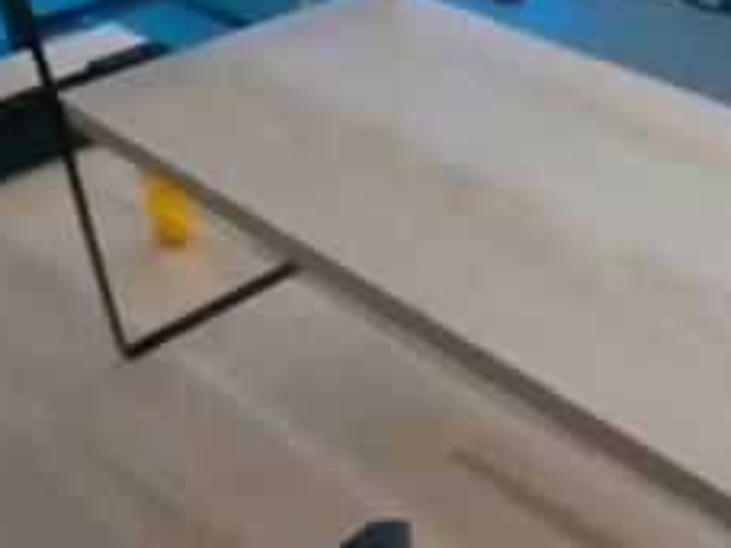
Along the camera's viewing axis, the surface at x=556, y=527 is 45.1 centimetres out.
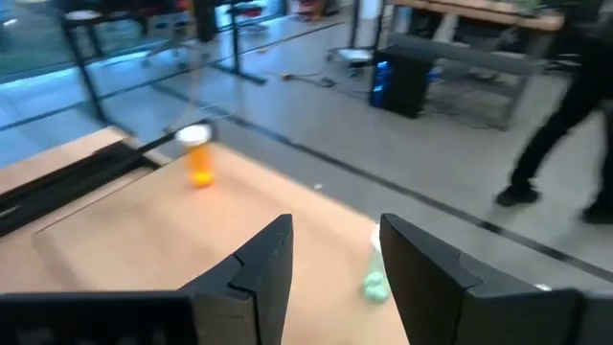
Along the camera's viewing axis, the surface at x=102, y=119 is 230.8 centimetres out.
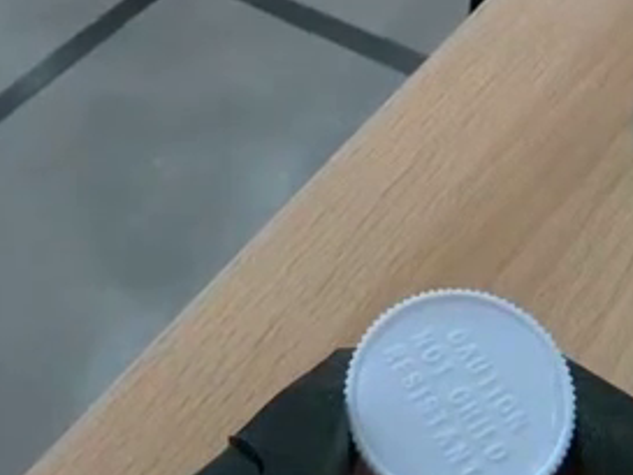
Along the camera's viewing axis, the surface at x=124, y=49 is 177.5 centimetres out.
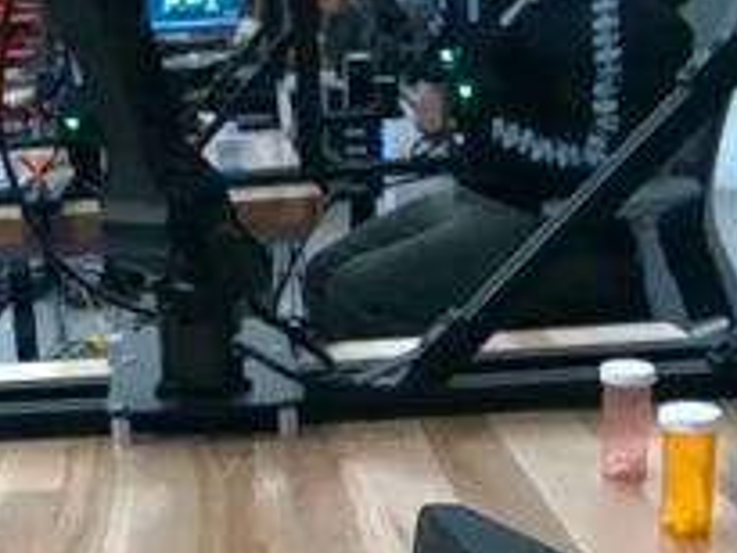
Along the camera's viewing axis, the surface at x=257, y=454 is 71.9 centimetres out.
